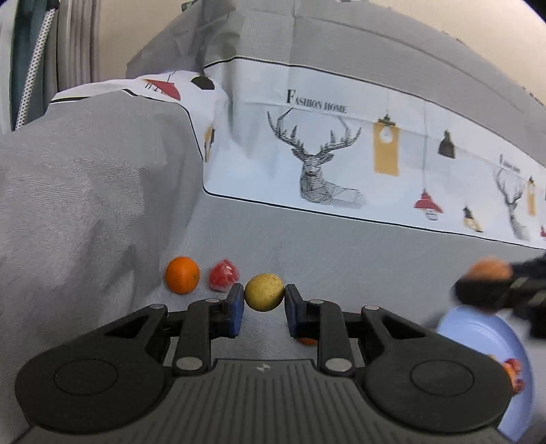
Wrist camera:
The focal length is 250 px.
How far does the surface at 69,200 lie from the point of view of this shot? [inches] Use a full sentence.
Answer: In this image, the depth of the surface at 69,200 is roughly 4.6 inches.
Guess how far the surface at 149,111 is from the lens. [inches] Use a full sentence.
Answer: The distance from the camera to the surface at 149,111 is 9.0 inches.
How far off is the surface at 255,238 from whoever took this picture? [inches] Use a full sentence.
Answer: The surface at 255,238 is at a depth of 12.9 inches.
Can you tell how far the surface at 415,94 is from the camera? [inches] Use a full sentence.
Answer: From the lens, the surface at 415,94 is about 17.2 inches away.
